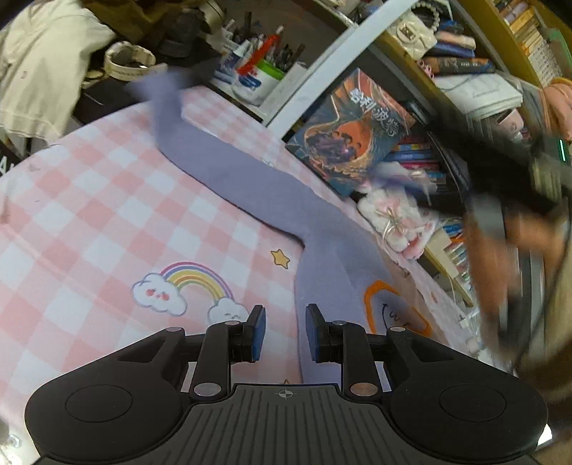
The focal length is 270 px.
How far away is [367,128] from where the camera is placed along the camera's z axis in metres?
0.467

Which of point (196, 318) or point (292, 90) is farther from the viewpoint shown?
point (292, 90)

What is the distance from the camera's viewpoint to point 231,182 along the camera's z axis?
297 mm

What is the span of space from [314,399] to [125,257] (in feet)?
0.544

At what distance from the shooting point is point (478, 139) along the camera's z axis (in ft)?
0.449

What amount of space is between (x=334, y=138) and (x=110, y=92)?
39.8cm

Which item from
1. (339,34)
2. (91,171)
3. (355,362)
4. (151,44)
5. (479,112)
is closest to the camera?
(355,362)

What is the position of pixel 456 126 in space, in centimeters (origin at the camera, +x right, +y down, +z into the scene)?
(11.6, -8.2, 14.2)

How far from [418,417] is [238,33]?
756 mm

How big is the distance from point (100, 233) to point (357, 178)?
45.6cm

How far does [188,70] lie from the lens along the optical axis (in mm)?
349

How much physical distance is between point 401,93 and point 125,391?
2.403ft

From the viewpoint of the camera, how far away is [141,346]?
7.7 centimetres

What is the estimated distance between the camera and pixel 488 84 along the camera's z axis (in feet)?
1.280

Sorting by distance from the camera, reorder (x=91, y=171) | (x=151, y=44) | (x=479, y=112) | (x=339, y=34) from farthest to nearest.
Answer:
(x=339, y=34), (x=479, y=112), (x=151, y=44), (x=91, y=171)

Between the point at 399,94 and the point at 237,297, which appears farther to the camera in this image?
the point at 399,94

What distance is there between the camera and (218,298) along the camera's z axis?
0.664ft

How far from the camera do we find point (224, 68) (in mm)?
517

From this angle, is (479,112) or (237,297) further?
(479,112)

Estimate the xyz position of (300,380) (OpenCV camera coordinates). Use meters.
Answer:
(0.011, 0.111, 0.204)

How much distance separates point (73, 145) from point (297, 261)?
0.269 metres

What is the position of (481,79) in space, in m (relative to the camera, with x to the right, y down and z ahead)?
(0.449, -0.386, 0.401)

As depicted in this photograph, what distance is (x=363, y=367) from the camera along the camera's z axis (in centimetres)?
7.0
